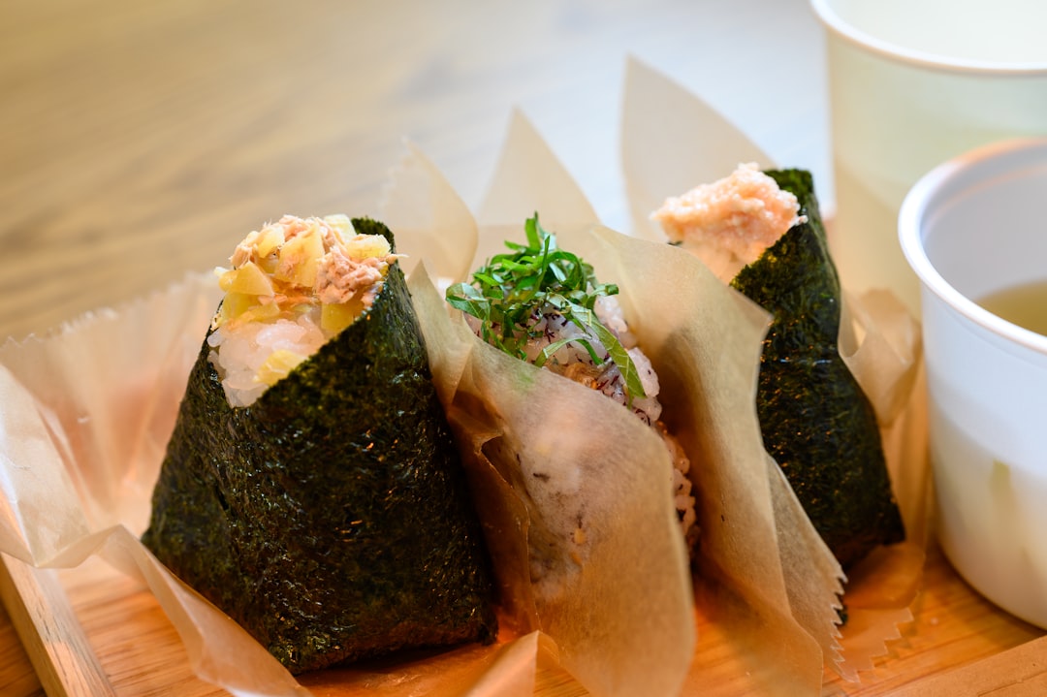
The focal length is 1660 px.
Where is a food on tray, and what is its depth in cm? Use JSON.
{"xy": [322, 458], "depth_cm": 36.2}
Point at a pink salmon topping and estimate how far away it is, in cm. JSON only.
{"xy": [730, 219], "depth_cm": 38.8}
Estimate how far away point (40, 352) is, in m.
0.434
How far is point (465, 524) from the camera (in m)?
0.393
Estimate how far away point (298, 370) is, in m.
0.352
